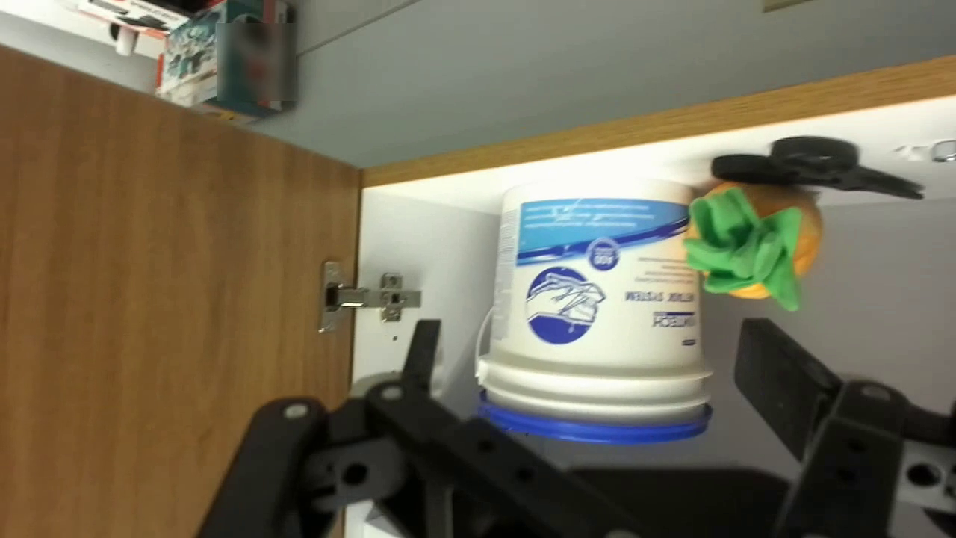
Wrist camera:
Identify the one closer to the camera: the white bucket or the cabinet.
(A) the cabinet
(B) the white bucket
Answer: A
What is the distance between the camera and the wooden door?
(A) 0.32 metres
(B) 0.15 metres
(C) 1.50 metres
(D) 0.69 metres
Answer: A
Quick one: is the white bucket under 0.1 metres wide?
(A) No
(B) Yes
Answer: A
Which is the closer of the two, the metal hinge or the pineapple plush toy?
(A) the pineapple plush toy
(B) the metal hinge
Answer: A
